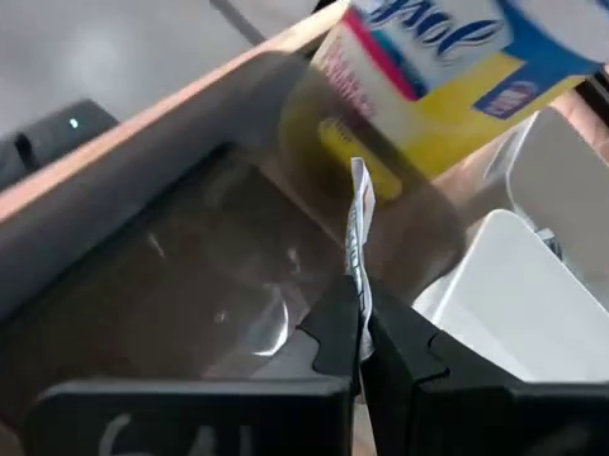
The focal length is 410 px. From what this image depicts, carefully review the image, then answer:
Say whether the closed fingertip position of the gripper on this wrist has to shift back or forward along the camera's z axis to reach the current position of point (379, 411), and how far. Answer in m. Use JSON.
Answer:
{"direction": "back", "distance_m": 0.029}

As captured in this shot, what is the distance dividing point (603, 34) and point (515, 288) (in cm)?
16.4

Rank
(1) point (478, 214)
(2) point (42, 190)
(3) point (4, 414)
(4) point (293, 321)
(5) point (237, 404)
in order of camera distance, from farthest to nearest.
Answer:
1. (1) point (478, 214)
2. (4) point (293, 321)
3. (3) point (4, 414)
4. (2) point (42, 190)
5. (5) point (237, 404)

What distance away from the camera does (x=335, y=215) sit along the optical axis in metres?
0.26

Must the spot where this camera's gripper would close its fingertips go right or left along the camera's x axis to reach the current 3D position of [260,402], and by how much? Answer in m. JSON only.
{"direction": "left", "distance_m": 0.019}

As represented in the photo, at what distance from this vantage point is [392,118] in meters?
0.20

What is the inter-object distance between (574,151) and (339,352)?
1.142 feet

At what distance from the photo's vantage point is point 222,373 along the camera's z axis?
206mm

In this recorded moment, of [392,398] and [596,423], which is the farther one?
[392,398]

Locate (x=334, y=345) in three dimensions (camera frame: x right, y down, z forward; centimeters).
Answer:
(0.5, 2.0, 6.9)

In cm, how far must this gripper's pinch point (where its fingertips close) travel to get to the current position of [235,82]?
11.2

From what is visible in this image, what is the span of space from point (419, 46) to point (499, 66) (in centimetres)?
3.3

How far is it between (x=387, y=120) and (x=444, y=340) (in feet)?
0.49

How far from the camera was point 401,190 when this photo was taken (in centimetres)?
22.4

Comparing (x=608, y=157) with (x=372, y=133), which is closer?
(x=372, y=133)

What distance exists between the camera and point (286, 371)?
0.06 meters

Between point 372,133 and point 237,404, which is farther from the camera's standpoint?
point 372,133

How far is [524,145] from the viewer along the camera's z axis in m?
0.35

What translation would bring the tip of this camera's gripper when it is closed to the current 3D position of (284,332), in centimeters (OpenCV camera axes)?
(-2.6, 3.8, 12.0)

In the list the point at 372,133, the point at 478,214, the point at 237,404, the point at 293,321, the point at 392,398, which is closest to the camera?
the point at 237,404

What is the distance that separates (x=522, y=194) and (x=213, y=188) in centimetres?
28.5

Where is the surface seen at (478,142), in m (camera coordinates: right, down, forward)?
(0.086, -0.042, 0.199)

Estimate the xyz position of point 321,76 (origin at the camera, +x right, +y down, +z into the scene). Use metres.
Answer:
(0.009, -0.074, 0.202)

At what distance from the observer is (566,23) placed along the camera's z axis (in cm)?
13.6

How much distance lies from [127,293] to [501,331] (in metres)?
0.25

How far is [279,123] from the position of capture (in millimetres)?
237

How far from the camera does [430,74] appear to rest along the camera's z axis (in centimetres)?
17.2
